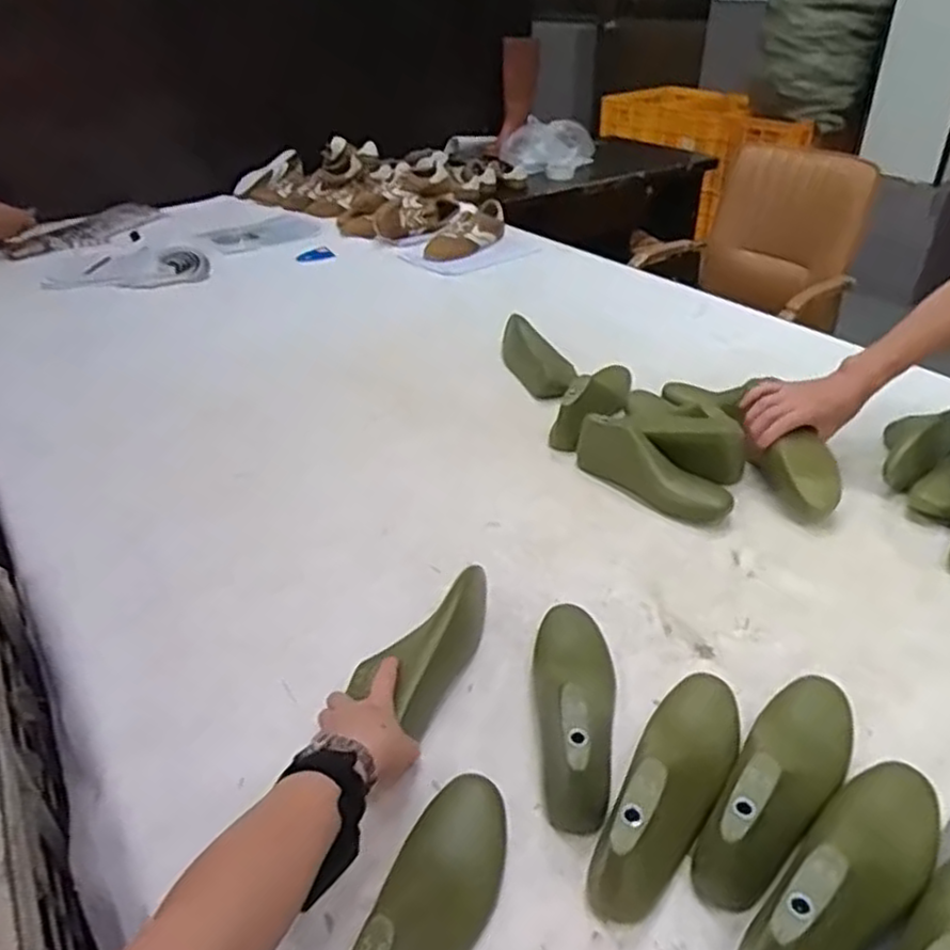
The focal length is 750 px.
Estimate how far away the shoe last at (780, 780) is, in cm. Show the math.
Opposite edges: (832, 681), (718, 908)
Physical span ≈ 20.3 cm
Apparent span = √((832 − 718)² + (908 − 681)²) = 254 px
Depth = focal length × physical span ÷ apparent span = 750 × 20.3 ÷ 254 = 59.9 cm
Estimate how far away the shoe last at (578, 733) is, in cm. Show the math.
Opposite edges: (572, 605), (572, 834)
Physical span ≈ 20.6 cm
Apparent span = 834 − 605 = 229 px
Depth = focal length × physical span ÷ apparent span = 750 × 20.6 ÷ 229 = 67.5 cm
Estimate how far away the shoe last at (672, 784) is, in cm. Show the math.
Opposite edges: (722, 680), (601, 920)
Physical span ≈ 21.5 cm
Apparent span = √((722 − 601)² + (920 − 680)²) = 269 px
Depth = focal length × physical span ÷ apparent span = 750 × 21.5 ÷ 269 = 59.9 cm
